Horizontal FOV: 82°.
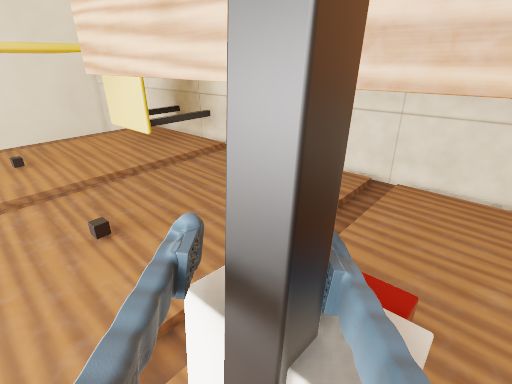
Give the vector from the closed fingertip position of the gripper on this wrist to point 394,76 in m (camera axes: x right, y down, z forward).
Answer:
(0.177, -0.181, 0.205)

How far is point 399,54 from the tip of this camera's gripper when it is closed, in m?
0.332

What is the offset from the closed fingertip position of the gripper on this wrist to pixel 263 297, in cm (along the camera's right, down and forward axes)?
(0.2, 0.9, -5.7)

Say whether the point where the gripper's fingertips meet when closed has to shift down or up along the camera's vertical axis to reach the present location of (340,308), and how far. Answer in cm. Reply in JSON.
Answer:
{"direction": "down", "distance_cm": 2.1}

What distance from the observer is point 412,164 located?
1.134 metres

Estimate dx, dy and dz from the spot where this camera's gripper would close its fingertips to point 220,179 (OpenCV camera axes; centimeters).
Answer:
(-14.4, -8.3, 101.8)

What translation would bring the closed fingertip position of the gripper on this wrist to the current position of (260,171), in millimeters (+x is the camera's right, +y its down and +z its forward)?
(1, -40, -72)

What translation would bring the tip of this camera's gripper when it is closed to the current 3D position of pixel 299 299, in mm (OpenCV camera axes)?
(17, 10, -56)

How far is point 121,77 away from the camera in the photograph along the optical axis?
1511mm

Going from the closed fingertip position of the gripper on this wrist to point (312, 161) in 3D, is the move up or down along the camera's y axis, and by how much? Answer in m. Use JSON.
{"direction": "up", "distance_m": 0.043}

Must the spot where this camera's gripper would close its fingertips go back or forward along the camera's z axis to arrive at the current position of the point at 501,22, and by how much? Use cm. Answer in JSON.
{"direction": "forward", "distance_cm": 12.5}

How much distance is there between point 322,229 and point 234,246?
3.6 cm

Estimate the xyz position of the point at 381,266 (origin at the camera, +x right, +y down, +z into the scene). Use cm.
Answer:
(29.1, 17.2, 68.5)

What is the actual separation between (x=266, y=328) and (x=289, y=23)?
10.9 centimetres

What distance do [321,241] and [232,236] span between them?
0.036m

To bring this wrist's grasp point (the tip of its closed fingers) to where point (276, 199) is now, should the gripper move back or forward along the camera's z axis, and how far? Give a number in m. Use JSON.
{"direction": "back", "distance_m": 0.073}

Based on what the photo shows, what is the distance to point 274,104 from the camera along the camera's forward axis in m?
0.092

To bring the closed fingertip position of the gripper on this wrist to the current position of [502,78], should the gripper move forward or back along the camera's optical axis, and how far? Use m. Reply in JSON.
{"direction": "forward", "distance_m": 0.138}

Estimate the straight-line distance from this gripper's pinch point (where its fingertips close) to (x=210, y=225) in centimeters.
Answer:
70.4

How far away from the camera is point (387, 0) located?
358 mm
